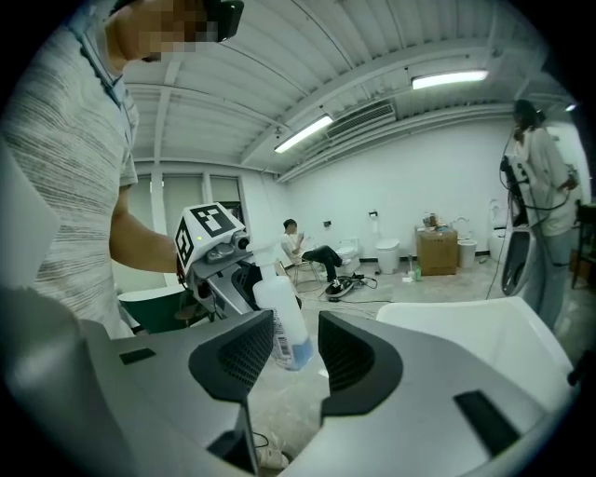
Prompt: Tell me the distance from the viewpoint to point column 318, row 234. Report lengths in m. Digits only.
Response: 3.68

Prompt: Can you tell me which is farther away, point column 382, row 255 or point column 288, row 302?
Response: point column 382, row 255

Prompt: Let me know the depth of point column 391, row 170. Report lengths in m. Digits only.
Response: 2.26

Prompt: Please determine how far apart point column 231, row 211 and point column 288, row 302 are. Report lengths in m. Digits only.
Response: 3.33

Prompt: What depth would a depth sensor at the camera report for point column 231, row 211? Report lengths in m. Digits only.
Response: 3.06

Prompt: Depth estimate for point column 294, row 205, please. Report lengths in m. Digits only.
Response: 4.02

Prompt: Between point column 382, row 255 and point column 294, row 205, what's the distance? Report lengths in m. Digits only.
Response: 2.72

Prompt: Calculate the distance from point column 318, row 234 to point column 391, row 170. Report lengths in m. Digits only.
Response: 2.25

